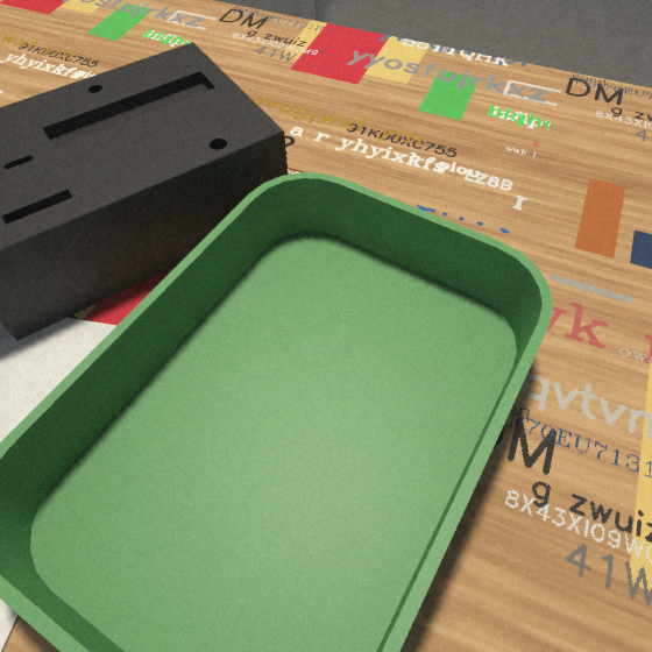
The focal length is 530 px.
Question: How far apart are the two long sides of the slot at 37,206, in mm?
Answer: 8 millimeters

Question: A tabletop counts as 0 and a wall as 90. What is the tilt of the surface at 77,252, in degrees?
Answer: 90°

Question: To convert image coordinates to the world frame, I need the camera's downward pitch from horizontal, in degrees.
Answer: 56°

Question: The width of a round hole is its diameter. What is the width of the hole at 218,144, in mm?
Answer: 11 millimeters

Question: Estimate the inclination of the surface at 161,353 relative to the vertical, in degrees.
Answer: 1°

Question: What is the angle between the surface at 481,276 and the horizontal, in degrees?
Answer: 90°

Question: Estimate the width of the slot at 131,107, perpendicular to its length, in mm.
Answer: 24 millimeters

